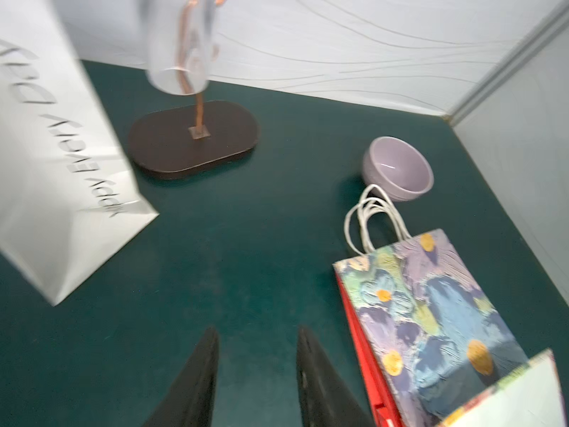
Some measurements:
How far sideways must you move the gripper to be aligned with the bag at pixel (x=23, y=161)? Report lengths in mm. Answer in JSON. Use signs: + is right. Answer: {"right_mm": -166}
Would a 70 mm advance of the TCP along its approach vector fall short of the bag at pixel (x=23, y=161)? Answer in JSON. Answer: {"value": true}
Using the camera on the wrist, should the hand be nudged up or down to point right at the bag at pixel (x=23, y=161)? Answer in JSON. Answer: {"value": "up"}
